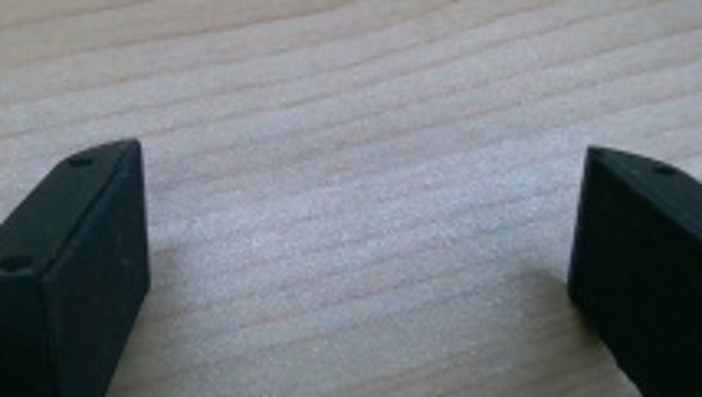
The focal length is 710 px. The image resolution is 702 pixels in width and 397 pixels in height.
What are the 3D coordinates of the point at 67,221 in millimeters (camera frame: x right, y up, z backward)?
(-29, -2, -71)

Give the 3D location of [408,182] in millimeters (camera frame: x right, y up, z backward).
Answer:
(9, 3, -120)

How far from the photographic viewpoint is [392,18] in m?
0.135

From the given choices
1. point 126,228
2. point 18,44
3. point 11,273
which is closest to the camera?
point 11,273

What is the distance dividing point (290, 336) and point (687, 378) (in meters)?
0.053

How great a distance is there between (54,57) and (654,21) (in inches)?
4.46

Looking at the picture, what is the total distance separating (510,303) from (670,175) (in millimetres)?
34

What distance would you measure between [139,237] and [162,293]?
0.022 metres

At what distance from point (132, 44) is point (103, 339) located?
0.068 meters

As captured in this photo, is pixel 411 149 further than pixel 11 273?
Yes

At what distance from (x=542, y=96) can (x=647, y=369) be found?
0.060 m

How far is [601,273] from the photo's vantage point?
0.300ft

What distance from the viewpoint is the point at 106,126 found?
0.120m

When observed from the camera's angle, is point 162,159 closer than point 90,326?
No

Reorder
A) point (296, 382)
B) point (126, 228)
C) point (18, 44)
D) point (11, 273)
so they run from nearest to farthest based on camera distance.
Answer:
point (11, 273) → point (126, 228) → point (296, 382) → point (18, 44)

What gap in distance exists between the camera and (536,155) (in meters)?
0.124

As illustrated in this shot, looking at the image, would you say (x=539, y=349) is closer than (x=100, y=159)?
No

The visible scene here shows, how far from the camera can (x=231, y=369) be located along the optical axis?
10.5 centimetres

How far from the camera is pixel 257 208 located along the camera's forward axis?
11.6cm

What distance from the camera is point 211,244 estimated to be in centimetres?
11.3

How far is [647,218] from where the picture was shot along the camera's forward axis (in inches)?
3.22

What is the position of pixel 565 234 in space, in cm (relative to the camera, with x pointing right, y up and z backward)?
(3.4, -0.6, -11.9)

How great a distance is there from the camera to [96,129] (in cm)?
12.0
